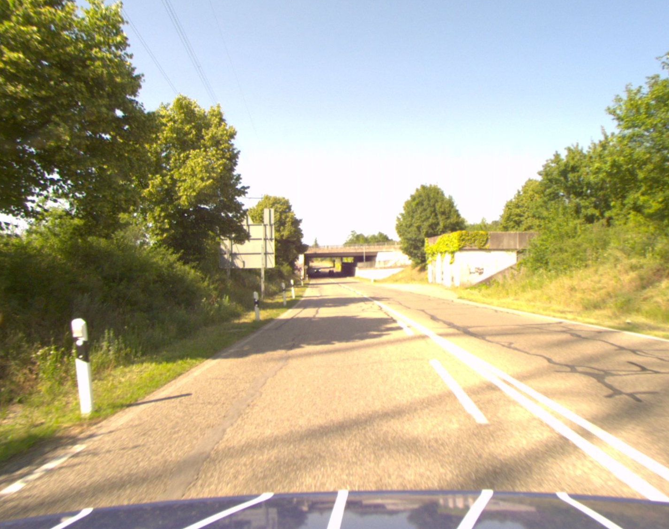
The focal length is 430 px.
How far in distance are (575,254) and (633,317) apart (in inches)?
277

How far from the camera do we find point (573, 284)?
16.9 metres

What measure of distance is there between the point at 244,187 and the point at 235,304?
18.7 ft

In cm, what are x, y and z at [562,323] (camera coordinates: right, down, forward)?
(635, 163, 1160)

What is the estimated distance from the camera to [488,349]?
8389 millimetres

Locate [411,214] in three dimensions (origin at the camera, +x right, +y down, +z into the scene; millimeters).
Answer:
(8832, -5595, 48220)

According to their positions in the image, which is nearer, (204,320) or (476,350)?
(476,350)

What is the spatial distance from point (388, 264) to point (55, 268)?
58596mm

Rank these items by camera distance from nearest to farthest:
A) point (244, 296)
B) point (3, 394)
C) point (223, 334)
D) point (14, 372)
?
1. point (3, 394)
2. point (14, 372)
3. point (223, 334)
4. point (244, 296)

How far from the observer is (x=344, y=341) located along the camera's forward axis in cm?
1006

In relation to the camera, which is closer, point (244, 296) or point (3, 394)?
point (3, 394)

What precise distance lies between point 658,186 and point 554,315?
20.3ft

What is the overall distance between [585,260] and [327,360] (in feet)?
49.9

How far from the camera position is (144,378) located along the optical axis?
7248 mm

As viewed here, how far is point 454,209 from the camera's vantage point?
4765cm

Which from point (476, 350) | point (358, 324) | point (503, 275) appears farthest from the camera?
point (503, 275)

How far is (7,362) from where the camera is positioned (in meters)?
7.17

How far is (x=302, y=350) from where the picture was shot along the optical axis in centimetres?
927

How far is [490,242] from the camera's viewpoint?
3306 centimetres

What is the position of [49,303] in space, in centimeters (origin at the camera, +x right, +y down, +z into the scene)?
(-609, 84, 930)

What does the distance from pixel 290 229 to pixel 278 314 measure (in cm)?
3582

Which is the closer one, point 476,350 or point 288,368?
point 288,368

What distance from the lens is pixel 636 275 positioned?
1459 centimetres
